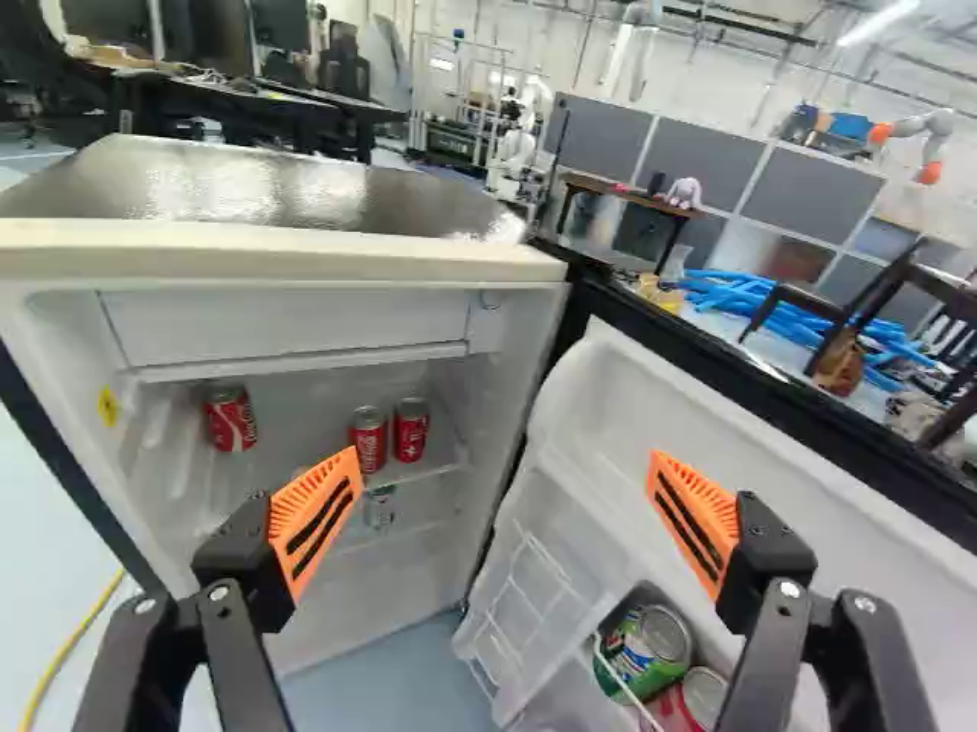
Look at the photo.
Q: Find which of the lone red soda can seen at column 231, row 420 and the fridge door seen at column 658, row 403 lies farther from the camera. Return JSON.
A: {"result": "lone red soda can"}
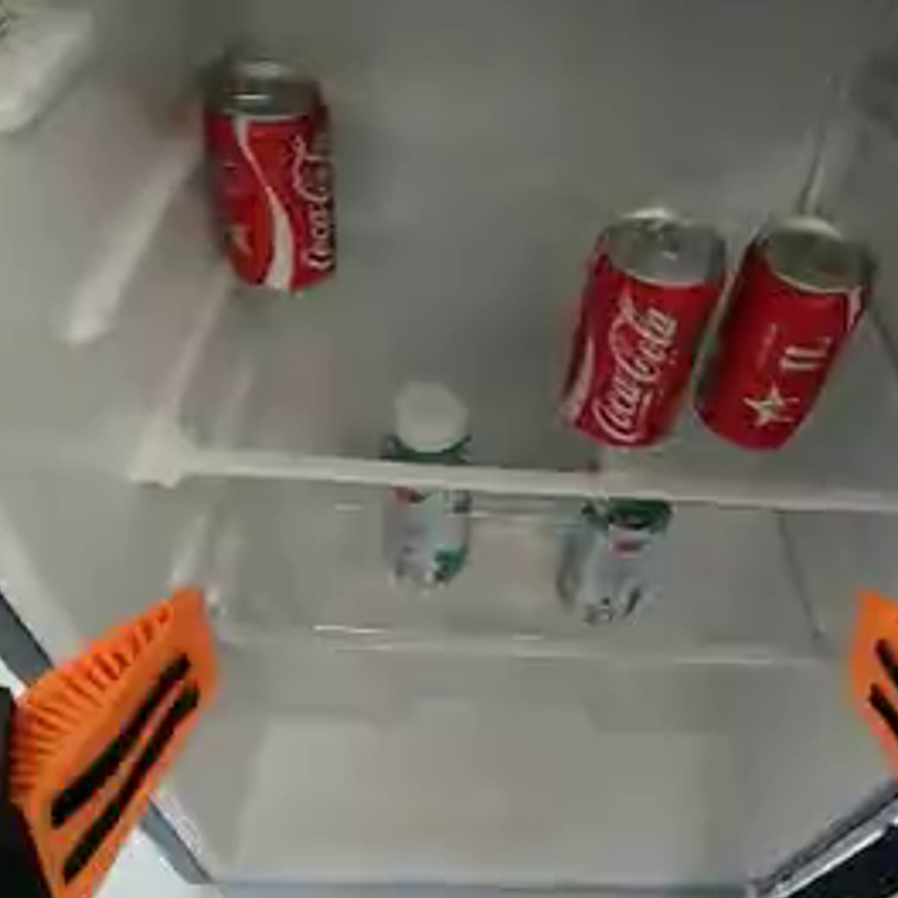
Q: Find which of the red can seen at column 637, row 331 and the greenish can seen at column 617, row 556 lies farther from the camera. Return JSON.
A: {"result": "greenish can"}
